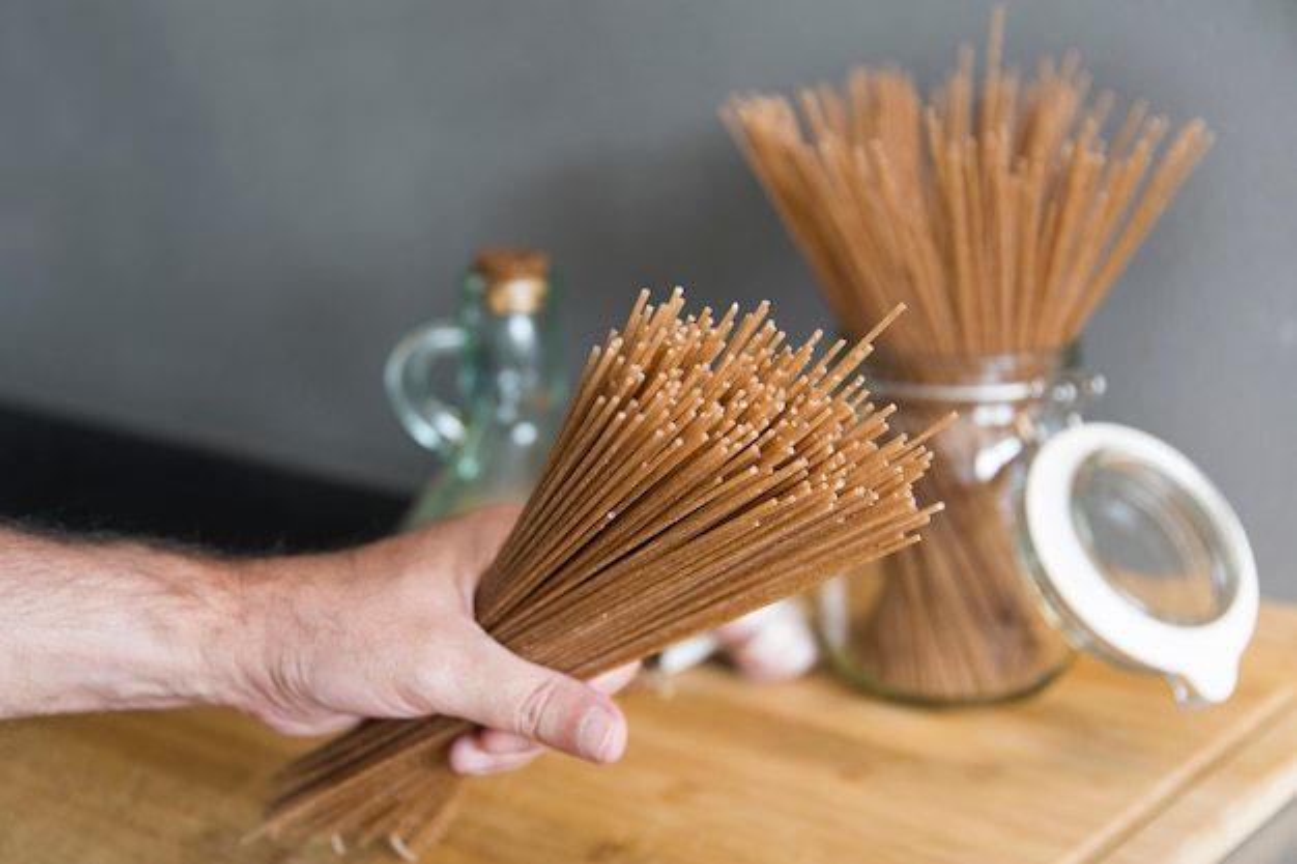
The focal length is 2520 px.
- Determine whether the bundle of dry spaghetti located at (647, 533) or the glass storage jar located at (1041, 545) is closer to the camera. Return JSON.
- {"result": "bundle of dry spaghetti"}
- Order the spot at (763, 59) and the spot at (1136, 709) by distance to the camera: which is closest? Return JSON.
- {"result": "spot at (1136, 709)"}
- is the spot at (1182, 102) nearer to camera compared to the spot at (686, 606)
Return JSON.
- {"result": false}
